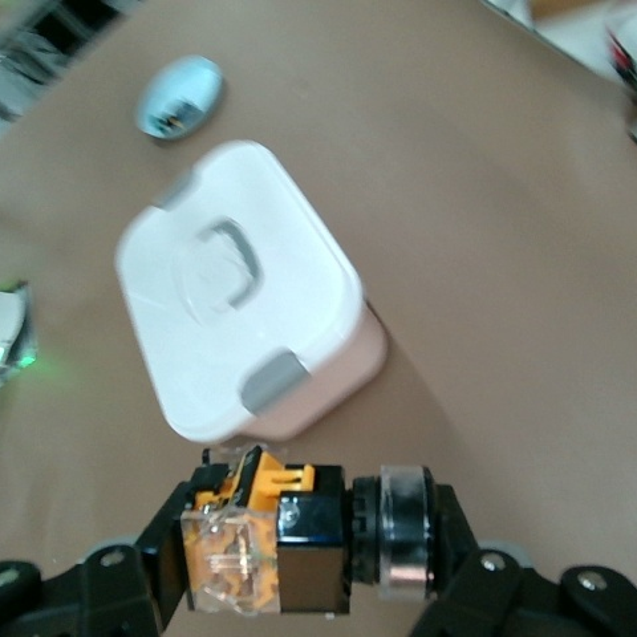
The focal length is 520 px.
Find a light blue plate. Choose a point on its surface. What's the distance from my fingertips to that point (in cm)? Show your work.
Where the fingertips would meet: pixel (319, 507), depth: about 16.4 cm
Light blue plate: pixel (181, 96), depth: about 90.9 cm
Ahead = object depth - fingertip depth = 90.9 - 16.4 = 74.5 cm
Right of the fingertips: about -29.7 cm
Down from the fingertips: about -46.0 cm
Total distance = sqrt(ahead^2 + right^2 + down^2) = sqrt(74.5^2 + (-29.7)^2 + (-46.0)^2) = 92.5 cm
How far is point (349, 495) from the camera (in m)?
0.139
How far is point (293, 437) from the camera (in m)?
0.618
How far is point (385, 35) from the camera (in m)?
0.840
